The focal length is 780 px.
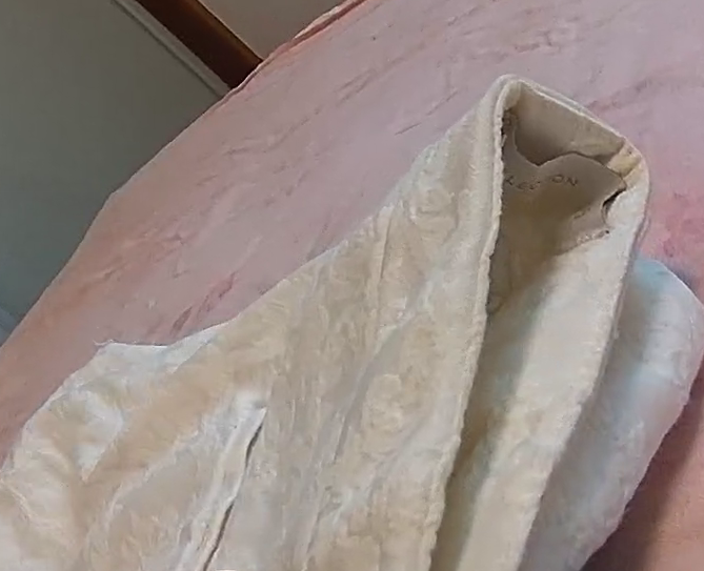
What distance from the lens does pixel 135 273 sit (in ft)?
1.930

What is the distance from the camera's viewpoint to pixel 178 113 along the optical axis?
62.76 inches

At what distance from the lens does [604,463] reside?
111 mm

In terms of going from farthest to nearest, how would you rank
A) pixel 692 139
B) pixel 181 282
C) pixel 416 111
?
1. pixel 181 282
2. pixel 416 111
3. pixel 692 139

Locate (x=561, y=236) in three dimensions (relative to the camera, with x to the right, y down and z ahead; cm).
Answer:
(3.5, -0.9, 13.1)

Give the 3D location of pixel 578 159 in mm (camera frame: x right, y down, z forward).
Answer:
(39, -23, 133)

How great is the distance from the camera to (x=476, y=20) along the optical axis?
426mm

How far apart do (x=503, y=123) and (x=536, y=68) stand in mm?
211

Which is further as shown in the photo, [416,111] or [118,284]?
[118,284]

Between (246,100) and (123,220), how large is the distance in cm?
16.8

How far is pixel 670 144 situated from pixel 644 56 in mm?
64

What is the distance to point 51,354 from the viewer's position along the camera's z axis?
24.08 inches

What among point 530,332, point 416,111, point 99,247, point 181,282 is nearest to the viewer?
point 530,332

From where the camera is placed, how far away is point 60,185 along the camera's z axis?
4.355ft

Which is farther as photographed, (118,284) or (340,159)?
(118,284)

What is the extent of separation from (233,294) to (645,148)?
0.779ft

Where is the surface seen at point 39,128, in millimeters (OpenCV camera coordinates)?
(-556, -297, 1340)

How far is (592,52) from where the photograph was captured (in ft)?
0.969

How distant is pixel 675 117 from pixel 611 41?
0.079m

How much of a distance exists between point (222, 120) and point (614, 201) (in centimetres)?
65.7

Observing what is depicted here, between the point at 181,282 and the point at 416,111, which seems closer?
the point at 416,111

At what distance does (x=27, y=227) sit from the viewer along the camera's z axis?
1.250 metres

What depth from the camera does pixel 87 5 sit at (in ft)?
5.000
